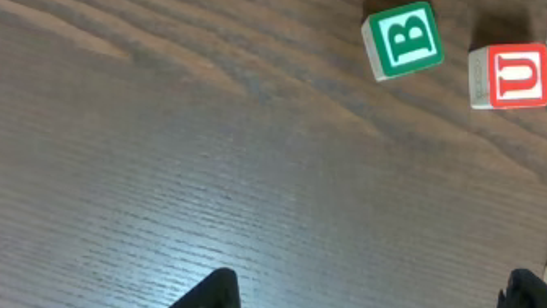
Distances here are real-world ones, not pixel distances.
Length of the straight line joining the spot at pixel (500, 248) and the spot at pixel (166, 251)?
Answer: around 17.3 cm
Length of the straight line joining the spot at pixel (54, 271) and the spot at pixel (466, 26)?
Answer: around 24.1 cm
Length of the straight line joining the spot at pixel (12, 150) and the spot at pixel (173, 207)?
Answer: around 8.1 cm
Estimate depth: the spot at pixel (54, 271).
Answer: around 28.4 cm
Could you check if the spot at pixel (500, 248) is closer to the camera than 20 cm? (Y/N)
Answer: N
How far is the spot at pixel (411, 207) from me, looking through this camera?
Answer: around 27.3 cm
